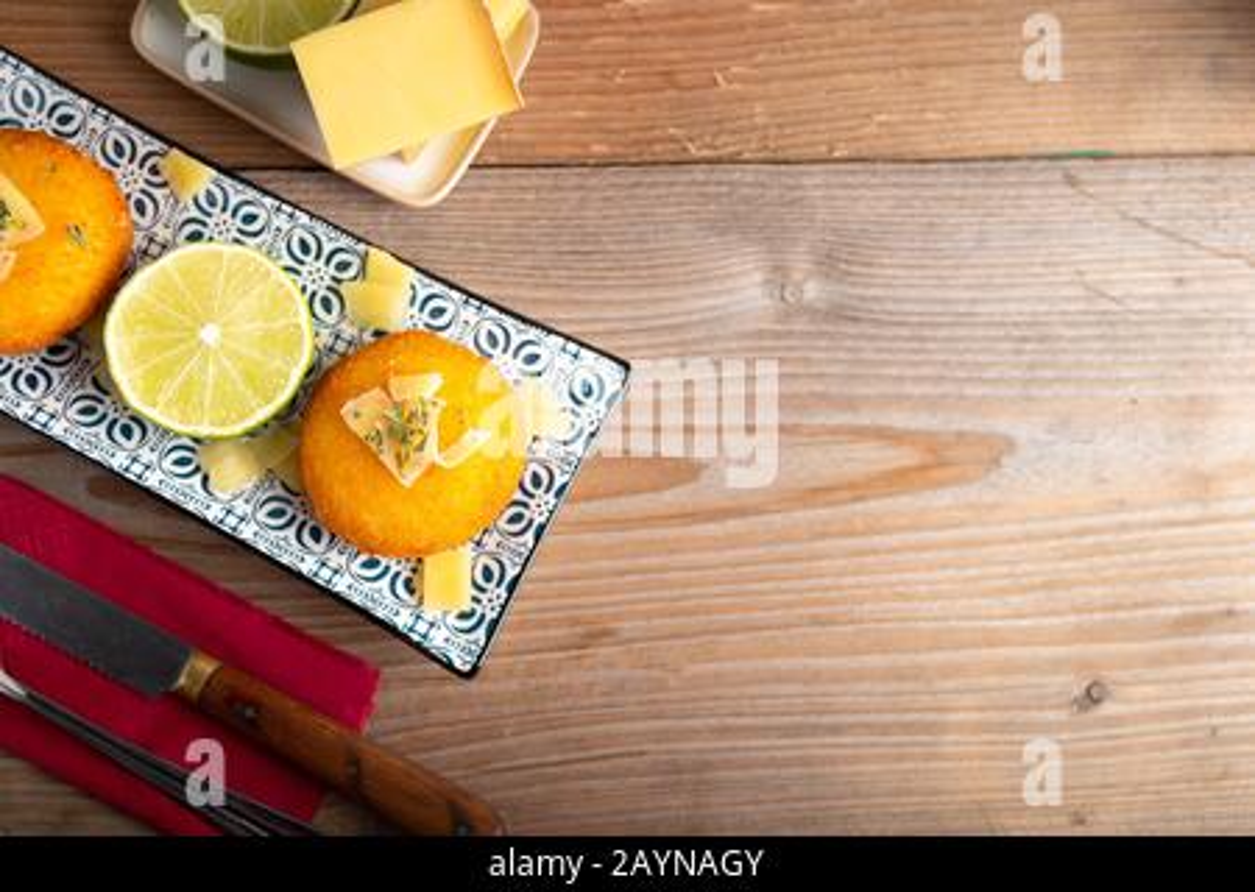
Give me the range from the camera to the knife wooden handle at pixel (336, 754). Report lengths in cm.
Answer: 60.8 cm
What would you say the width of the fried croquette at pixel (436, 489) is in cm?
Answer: 6.2 cm
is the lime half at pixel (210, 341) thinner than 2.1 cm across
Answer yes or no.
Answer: no
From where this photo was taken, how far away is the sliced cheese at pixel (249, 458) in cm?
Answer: 62.0 cm
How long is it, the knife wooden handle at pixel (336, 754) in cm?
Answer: 9.5 cm
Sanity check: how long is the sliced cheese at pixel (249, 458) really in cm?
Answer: 2.7 cm
